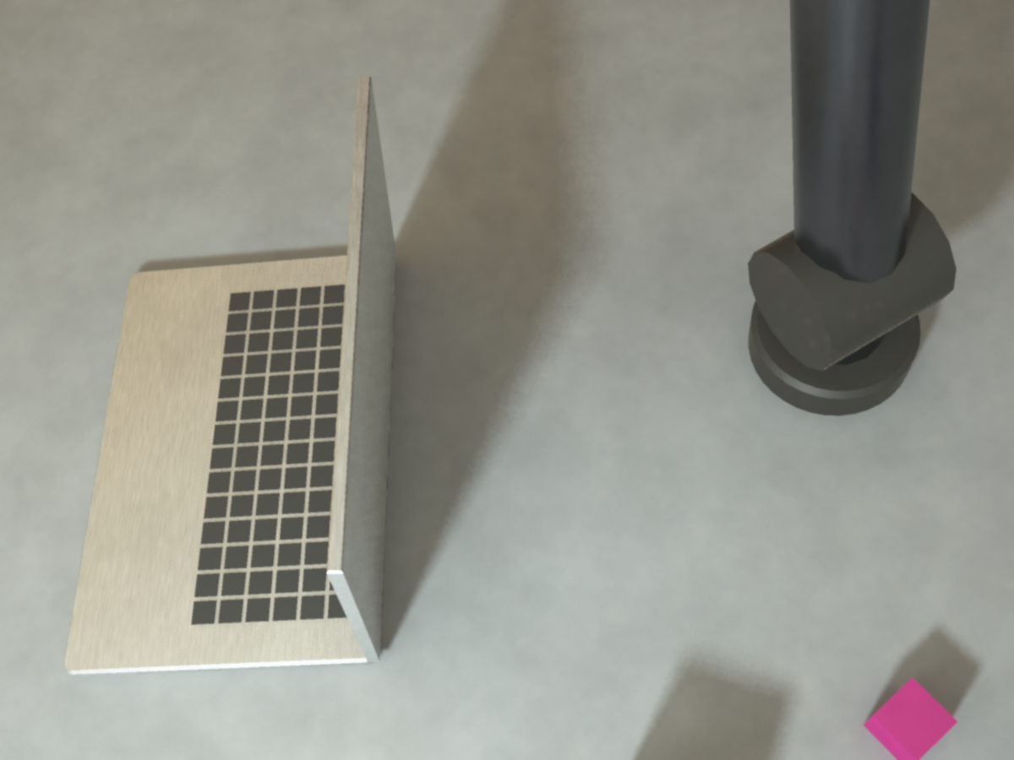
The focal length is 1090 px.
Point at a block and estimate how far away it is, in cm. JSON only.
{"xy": [910, 722], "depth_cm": 63.6}
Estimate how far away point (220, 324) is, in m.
0.848
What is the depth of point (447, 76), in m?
0.950
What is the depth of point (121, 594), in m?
0.756
